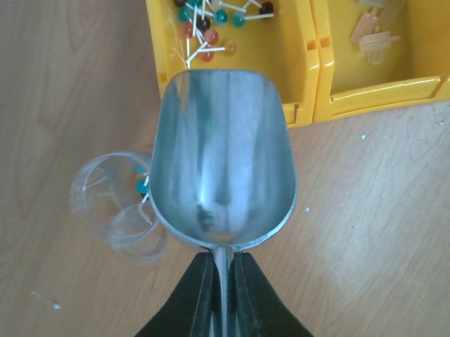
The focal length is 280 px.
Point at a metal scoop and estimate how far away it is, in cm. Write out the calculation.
Location: (223, 184)
Edge pixels: (152, 202), (294, 202)
Apparent size = 294 - 152 = 142 px
Physical size ~ 5.3 cm
Distance from the camera = focal length * physical size / apparent size = 280 * 5.3 / 142 = 10.5 cm
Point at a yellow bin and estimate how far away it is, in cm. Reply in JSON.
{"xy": [277, 47], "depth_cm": 27.2}
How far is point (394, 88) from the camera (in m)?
0.233
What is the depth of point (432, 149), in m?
0.275
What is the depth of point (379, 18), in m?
0.261
